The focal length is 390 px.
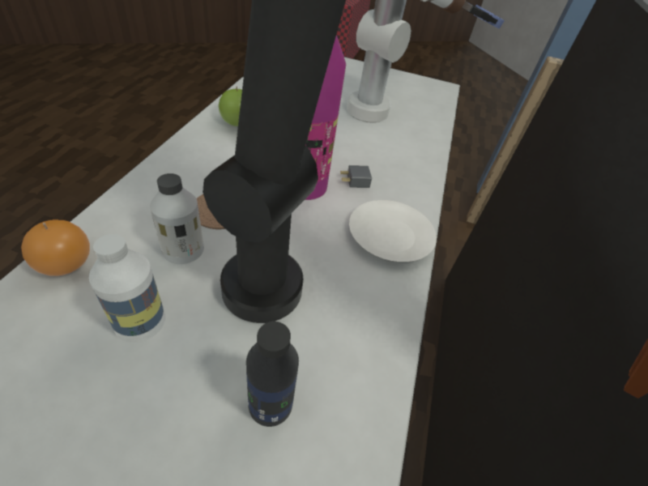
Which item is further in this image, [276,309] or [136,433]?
[276,309]

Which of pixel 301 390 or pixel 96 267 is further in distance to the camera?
pixel 301 390

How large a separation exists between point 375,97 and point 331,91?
1.243 ft

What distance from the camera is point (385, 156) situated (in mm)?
849

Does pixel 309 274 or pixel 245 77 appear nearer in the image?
pixel 245 77

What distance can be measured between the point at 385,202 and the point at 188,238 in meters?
0.352

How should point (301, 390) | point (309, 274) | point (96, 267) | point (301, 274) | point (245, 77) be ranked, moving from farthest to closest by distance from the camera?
1. point (309, 274)
2. point (301, 274)
3. point (301, 390)
4. point (96, 267)
5. point (245, 77)

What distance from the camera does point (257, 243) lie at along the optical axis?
44.7 centimetres

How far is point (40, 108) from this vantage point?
90.66 inches

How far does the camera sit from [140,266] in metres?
0.432

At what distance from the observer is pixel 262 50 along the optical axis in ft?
0.954

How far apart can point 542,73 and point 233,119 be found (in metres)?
1.277

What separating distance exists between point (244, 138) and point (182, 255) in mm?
274

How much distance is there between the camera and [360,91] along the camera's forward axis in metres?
0.928

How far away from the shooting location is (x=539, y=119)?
1.108 metres

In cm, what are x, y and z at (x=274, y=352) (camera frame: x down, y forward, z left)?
(9.5, 33.9, 4.2)

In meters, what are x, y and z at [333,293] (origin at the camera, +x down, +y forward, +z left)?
(0.074, 0.576, -0.014)

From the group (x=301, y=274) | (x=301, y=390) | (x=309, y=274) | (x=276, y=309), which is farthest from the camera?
(x=309, y=274)

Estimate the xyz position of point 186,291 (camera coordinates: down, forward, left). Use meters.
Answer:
(0.068, 0.549, 0.192)

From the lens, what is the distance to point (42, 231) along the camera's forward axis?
50.3 centimetres

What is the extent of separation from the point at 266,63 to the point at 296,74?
24 millimetres

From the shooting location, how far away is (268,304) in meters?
0.508

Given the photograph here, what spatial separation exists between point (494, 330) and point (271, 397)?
74.8 centimetres
